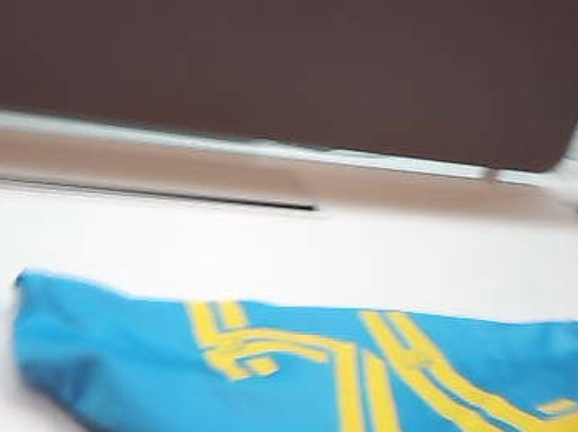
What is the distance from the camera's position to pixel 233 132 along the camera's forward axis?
843mm

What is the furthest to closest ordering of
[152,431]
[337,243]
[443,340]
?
[337,243] → [443,340] → [152,431]

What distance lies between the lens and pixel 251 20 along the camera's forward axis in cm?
77.4

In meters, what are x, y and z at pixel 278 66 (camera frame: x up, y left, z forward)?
(0.161, 0.012, 0.814)

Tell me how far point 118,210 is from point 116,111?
0.552 feet

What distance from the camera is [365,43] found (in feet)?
2.727

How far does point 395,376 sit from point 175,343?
15.4 centimetres

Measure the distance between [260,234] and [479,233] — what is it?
284 mm

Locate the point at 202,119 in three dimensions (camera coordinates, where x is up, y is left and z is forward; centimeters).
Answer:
(10.6, 9.5, 82.2)

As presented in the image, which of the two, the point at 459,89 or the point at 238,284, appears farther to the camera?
the point at 459,89

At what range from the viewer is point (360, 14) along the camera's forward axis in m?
0.810

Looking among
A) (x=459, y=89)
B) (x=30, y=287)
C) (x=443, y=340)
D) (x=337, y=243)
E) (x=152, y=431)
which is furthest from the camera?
(x=459, y=89)

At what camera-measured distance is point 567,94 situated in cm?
96.3

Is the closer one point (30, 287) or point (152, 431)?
point (152, 431)

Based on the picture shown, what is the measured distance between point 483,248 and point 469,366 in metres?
0.279

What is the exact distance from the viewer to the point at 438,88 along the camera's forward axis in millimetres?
895

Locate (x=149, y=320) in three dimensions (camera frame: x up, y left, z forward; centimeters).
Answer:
(-7.0, 9.4, 49.5)

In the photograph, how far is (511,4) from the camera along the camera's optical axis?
0.863 m

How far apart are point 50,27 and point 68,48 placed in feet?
0.090

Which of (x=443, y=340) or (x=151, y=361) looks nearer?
(x=151, y=361)

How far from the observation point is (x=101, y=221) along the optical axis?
631 mm

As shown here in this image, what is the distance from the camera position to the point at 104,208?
655mm

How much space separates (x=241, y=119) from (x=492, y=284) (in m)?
0.318
